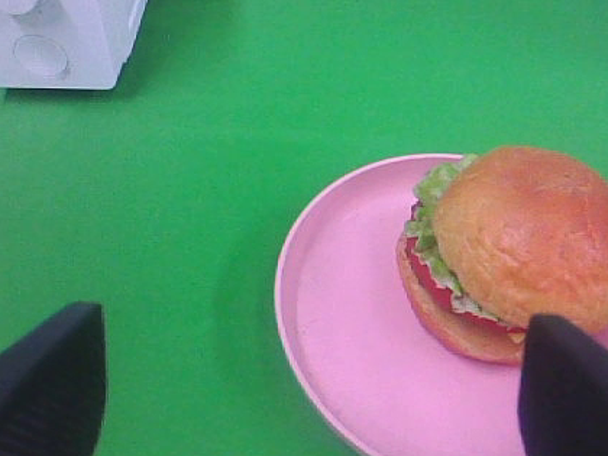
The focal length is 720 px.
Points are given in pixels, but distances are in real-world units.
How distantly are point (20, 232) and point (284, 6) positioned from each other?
0.957 feet

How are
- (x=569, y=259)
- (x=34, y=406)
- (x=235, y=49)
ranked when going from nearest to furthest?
1. (x=34, y=406)
2. (x=569, y=259)
3. (x=235, y=49)

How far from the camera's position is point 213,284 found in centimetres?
42.4

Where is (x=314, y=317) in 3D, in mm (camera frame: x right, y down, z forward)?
(6, 49, 399)

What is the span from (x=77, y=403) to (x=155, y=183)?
1.244 feet

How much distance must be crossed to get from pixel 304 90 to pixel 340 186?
0.132 metres

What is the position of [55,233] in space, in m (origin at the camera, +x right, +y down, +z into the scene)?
(-0.152, 0.003, 0.450)

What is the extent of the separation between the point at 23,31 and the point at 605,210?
0.378m

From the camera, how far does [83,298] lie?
1.379 feet

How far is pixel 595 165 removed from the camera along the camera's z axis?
1.594 ft

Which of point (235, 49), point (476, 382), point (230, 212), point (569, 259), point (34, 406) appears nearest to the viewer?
point (34, 406)

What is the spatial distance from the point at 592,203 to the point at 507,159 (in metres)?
0.045

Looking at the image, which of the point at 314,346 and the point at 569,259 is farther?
the point at 314,346

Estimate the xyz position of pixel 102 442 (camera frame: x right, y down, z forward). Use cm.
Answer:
(-9.8, 10.4, 36.9)

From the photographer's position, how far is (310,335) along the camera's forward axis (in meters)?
0.392

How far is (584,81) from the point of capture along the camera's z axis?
0.543m

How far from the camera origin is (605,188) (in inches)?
13.58

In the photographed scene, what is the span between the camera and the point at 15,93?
0.535 metres

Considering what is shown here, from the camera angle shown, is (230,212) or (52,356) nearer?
(52,356)

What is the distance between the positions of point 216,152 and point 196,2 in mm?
187

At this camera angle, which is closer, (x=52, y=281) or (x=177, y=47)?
(x=52, y=281)

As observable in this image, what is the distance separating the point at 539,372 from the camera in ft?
0.376

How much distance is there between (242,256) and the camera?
1.433ft
